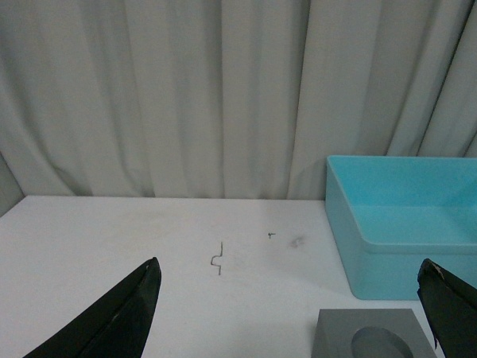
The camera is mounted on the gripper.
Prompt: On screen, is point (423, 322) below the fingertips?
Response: yes

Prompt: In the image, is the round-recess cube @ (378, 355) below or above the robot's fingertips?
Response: below

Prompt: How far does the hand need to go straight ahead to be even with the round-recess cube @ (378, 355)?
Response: roughly 9.1cm

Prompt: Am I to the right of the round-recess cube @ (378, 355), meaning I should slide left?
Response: no

